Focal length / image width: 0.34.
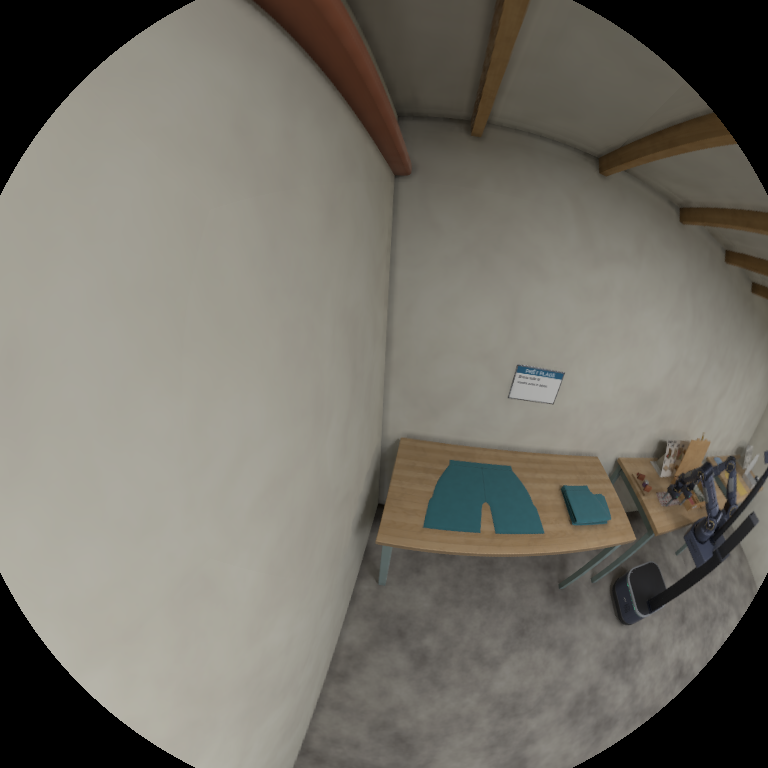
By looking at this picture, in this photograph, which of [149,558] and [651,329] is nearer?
[149,558]

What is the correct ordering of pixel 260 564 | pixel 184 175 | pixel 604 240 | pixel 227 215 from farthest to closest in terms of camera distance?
pixel 604 240
pixel 260 564
pixel 227 215
pixel 184 175

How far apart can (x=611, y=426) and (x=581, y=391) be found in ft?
1.53

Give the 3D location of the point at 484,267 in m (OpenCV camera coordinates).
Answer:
(0.477, -0.553, 1.075)

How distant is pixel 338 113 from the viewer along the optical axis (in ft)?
1.08

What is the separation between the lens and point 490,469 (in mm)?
1360

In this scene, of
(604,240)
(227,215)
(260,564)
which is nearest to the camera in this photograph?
(227,215)

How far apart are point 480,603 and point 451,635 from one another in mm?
313

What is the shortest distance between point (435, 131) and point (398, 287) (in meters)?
0.85

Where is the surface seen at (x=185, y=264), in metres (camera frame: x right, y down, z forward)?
(-0.186, -0.112, 0.172)

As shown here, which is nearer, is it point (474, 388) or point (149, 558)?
point (149, 558)

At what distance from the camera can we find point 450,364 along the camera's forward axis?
1345mm

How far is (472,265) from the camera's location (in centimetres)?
108.3

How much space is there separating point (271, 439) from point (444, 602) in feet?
5.72

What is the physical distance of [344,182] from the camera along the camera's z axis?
0.47 meters

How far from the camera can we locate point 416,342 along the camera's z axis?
1326 millimetres

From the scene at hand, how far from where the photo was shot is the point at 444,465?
4.598 feet

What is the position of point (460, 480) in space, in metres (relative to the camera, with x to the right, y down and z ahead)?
(0.416, 0.525, 1.294)

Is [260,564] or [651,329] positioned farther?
[651,329]

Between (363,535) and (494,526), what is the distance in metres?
0.86

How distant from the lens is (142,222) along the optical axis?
0.362ft

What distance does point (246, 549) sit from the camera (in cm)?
30.5

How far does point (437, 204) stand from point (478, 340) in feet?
2.32
